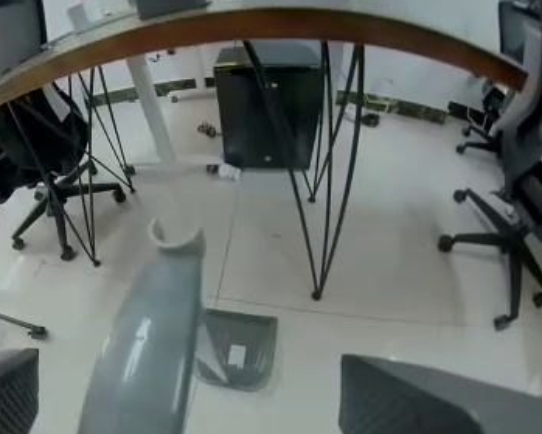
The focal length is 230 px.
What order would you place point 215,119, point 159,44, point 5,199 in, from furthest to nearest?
point 215,119, point 5,199, point 159,44

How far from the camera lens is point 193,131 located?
55.57 inches

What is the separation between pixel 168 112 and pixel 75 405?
183.0 centimetres

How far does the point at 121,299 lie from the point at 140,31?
0.82 meters

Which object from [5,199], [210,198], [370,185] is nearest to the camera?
[5,199]

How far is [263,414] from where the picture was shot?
21.66 inches

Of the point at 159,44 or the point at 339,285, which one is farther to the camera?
the point at 339,285

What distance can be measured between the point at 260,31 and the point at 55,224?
4.199ft

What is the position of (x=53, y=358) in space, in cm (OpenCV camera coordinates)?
(-71.8, 50.4, 48.5)

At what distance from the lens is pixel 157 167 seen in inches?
45.90

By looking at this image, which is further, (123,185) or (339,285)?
(123,185)

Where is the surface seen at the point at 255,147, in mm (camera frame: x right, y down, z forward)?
(-63, -327, 1106)

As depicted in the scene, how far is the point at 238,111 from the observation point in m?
0.98

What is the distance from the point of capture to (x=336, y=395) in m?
0.61

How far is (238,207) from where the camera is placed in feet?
3.38

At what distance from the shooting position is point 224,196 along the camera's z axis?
106.6cm

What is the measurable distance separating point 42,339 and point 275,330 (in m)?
0.86

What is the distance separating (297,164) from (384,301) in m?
0.70

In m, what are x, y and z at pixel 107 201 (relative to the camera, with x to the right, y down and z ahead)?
(-0.806, -0.097, 0.984)

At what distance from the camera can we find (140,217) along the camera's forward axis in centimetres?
94.3

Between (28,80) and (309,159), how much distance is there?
110.9cm

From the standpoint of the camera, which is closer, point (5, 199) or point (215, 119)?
point (5, 199)

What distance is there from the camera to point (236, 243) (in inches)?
35.84
